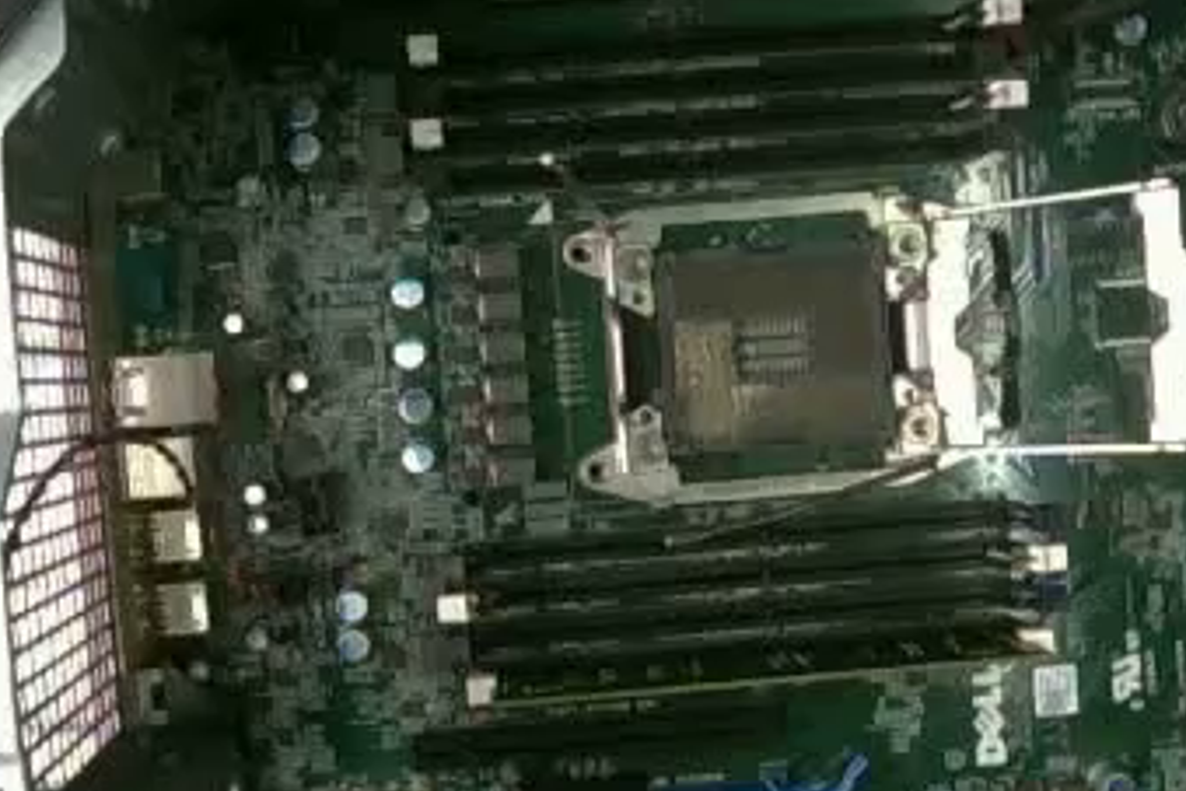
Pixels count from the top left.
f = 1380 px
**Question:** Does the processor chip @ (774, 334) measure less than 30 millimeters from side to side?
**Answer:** no

